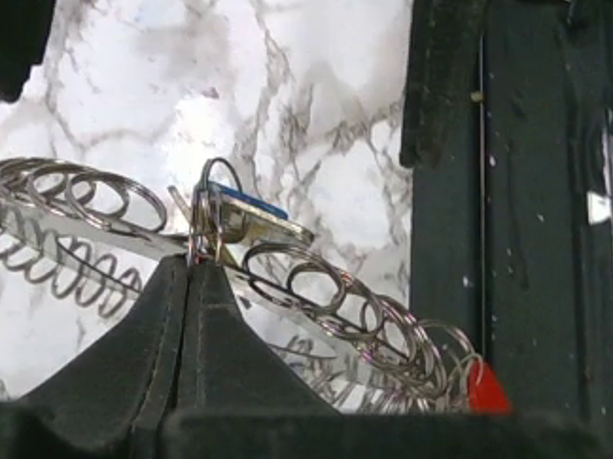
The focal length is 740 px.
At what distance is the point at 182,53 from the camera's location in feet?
1.321

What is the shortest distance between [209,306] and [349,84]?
0.994 feet

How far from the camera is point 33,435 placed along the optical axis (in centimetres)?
3.9

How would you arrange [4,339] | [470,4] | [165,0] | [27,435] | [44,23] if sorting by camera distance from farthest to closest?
[165,0], [4,339], [44,23], [470,4], [27,435]

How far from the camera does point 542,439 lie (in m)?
0.035

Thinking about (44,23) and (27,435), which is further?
(44,23)

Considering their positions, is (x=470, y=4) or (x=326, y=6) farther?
(x=326, y=6)

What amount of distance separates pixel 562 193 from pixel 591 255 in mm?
34

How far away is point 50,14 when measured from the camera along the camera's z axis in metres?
0.109

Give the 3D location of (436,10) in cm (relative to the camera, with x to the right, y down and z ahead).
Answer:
(1.4, -2.4, 8.2)

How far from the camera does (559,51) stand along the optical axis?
1.343ft

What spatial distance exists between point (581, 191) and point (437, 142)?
12.51 inches

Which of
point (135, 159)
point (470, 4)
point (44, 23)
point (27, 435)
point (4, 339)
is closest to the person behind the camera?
point (27, 435)

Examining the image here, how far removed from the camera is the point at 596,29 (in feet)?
1.352

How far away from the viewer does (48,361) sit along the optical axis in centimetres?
35.3

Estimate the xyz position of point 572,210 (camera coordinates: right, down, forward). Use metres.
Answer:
(0.131, -0.010, 0.385)

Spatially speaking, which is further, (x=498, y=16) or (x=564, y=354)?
(x=498, y=16)

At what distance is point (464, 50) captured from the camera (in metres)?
0.085

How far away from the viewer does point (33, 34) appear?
0.106 metres

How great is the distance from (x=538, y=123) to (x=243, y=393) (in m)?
0.348

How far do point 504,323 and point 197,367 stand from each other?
0.300 m

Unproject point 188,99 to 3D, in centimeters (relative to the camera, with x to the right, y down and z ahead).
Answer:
(-6.4, -7.1, 39.5)
